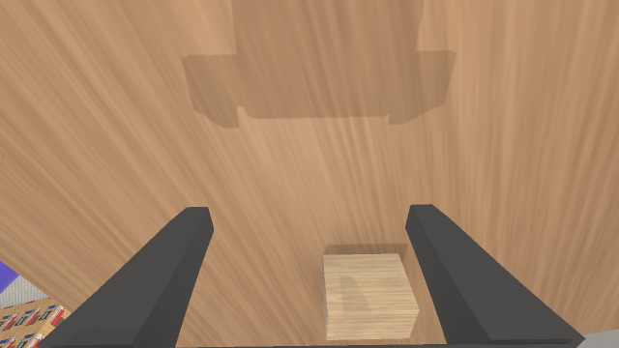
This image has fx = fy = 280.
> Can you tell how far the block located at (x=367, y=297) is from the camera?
177 mm.
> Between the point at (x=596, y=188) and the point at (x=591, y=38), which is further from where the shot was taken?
The point at (x=596, y=188).
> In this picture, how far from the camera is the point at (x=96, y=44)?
128 mm.
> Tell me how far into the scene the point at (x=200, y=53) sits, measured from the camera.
131 mm.
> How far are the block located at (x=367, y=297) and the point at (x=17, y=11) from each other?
227 mm.
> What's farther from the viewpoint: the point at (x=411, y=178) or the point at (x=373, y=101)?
The point at (x=411, y=178).
